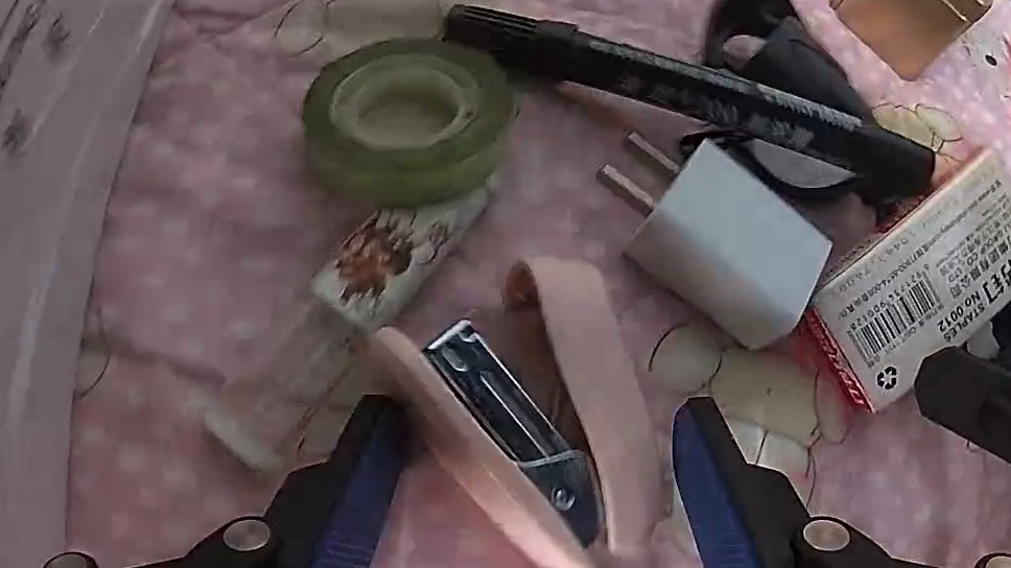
Measure the width of the tape roll @ (407,122) from the image. Measure in metres. Use a full sentence.
=> To grasp the tape roll @ (407,122), the gripper must open about 0.046 meters.
Which of the two, the cardboard box @ (941,274) or the black marker @ (889,165), is further from the camera? Use a full sentence.
=> Between the cardboard box @ (941,274) and the black marker @ (889,165), the object deeper in the scene is the black marker.
Using depth, how far is the black marker @ (889,165) from the cardboard box @ (941,274)? Measure in metres. Use a full sentence.
=> Taking depth into account, the black marker @ (889,165) and the cardboard box @ (941,274) are 0.037 meters apart.
